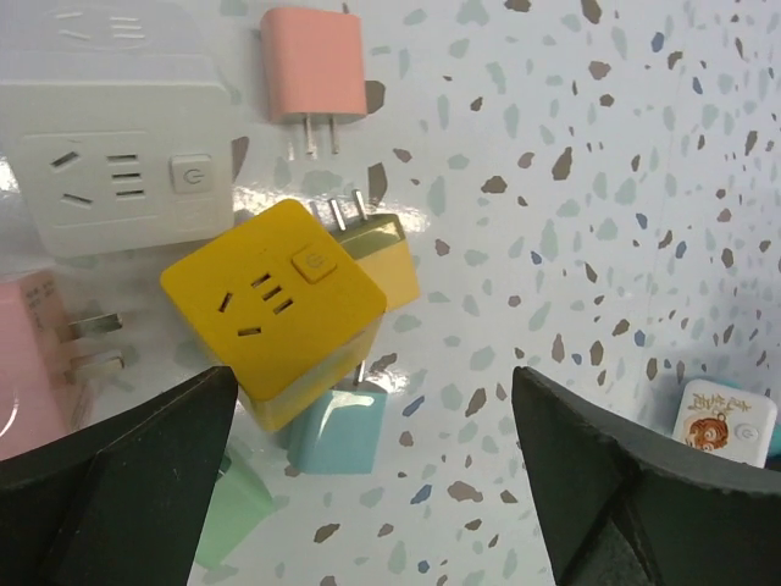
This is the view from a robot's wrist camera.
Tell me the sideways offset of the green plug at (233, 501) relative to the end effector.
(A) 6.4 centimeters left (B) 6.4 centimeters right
A

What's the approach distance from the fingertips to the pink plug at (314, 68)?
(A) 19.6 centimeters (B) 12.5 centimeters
B

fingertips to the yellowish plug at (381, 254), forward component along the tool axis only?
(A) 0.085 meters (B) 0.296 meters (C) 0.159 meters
A

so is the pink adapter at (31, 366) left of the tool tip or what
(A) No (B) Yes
B

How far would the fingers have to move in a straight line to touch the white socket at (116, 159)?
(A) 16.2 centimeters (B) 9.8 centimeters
B

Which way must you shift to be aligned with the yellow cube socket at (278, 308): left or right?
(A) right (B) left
B

